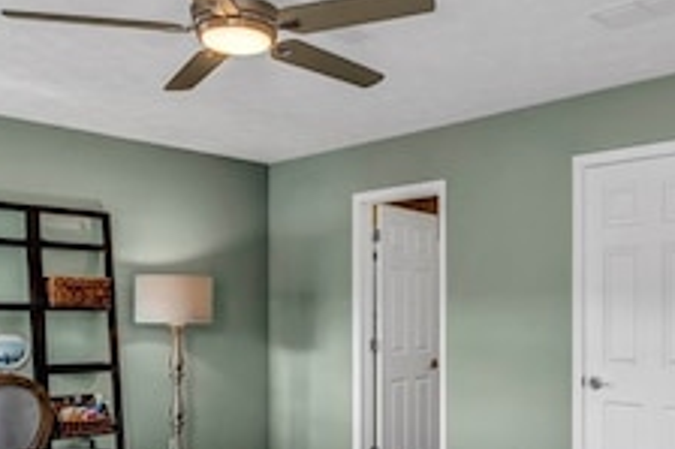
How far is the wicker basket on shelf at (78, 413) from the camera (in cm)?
449.6
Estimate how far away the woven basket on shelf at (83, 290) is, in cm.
465.6
